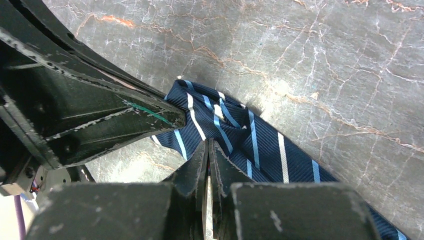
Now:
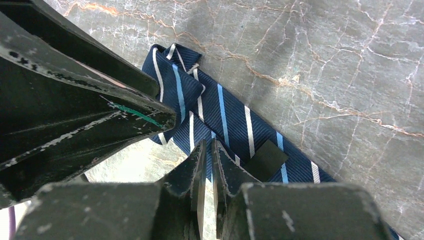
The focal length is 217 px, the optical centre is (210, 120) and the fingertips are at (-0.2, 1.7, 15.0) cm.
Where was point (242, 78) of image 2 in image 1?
[260, 93]
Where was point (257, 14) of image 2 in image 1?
[276, 33]
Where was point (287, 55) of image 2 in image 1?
[306, 73]
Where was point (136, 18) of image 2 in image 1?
[154, 31]
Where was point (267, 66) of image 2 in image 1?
[286, 83]
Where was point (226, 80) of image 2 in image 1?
[244, 95]
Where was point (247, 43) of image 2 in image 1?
[265, 60]
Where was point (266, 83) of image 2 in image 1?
[284, 99]
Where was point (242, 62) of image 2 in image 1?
[261, 78]
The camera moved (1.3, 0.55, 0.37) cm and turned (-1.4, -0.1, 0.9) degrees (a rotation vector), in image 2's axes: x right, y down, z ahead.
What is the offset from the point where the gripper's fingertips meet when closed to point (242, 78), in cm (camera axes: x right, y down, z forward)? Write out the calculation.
Match in image 1: (260, 93)
Lens distortion: small
Corrected for the turn = (260, 93) rotated by (1.4, 0.1, -0.9) degrees = (260, 87)
Shift in x = 260 - 242 = 18 px
Pixels from centre = 260 - 210 = 50 px
Depth = (focal length * move right - pixels from centre * move ahead) / shift = (217 * 1.3 - 50 * 0.37) / 18 = (282.1 - 18.5) / 18 = 263.6 / 18 = 14.6 cm
Right of the camera = (x - centre x) * depth / focal length = (242 - 210) * 14.6 / 217 = 2.2 cm
Down from the camera = (y - centre y) * depth / focal length = (78 - 120) * 14.6 / 217 = -2.8 cm
From the fingertips = (right, down, depth) - fingertips = (2.2, -2.8, 14.6) - (-0.2, 1.7, 15.0) = (2.4, -4.5, -0.4) cm
Would closing now pinch that exact spot? no
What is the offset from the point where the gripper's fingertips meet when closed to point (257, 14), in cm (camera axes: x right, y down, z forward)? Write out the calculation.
Match in image 1: (276, 33)
Lens distortion: small
Corrected for the turn = (276, 33) rotated by (1.4, 0.1, -0.9) degrees = (276, 26)
Shift in x = 276 - 257 = 19 px
Pixels from centre = 276 - 210 = 66 px
Depth = (focal length * move right - pixels from centre * move ahead) / shift = (217 * 1.3 - 66 * 0.37) / 19 = (282.1 - 24.42) / 19 = 257.68 / 19 = 13.6 cm
Right of the camera = (x - centre x) * depth / focal length = (257 - 210) * 13.6 / 217 = 2.9 cm
Down from the camera = (y - centre y) * depth / focal length = (14 - 120) * 13.6 / 217 = -6.6 cm
From the fingertips = (right, down, depth) - fingertips = (2.9, -6.6, 13.6) - (-0.2, 1.7, 15.0) = (3.1, -8.3, -1.4) cm
Would closing now pinch that exact spot? no
